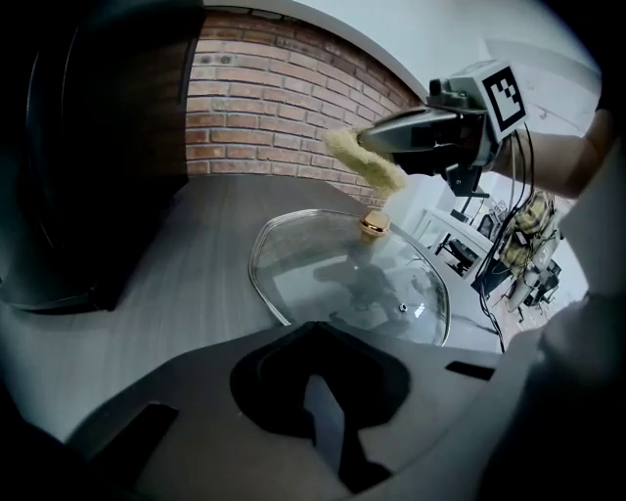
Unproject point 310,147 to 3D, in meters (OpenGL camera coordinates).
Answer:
(-0.014, 0.451, -0.574)

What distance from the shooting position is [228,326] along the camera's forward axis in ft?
0.349

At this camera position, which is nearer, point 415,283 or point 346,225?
point 415,283

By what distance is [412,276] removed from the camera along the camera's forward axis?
210 mm

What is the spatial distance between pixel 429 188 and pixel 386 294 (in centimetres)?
107.7

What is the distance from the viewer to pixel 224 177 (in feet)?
1.504

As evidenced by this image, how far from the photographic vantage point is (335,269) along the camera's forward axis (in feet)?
0.622

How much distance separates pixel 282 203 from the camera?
0.343m

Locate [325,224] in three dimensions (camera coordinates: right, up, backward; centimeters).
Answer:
(2.3, 4.9, -28.8)

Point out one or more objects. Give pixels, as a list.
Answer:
- yellow sponge [364, 161]

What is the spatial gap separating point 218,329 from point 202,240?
140 mm

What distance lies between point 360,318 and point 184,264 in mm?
208

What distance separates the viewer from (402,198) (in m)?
0.892

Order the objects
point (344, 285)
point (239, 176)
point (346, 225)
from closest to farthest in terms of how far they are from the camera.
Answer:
point (344, 285) < point (346, 225) < point (239, 176)

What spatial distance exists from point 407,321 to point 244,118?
711 millimetres

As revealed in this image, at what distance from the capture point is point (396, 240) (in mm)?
310

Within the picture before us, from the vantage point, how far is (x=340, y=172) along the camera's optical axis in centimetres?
71.4

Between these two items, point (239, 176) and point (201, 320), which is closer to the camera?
point (201, 320)
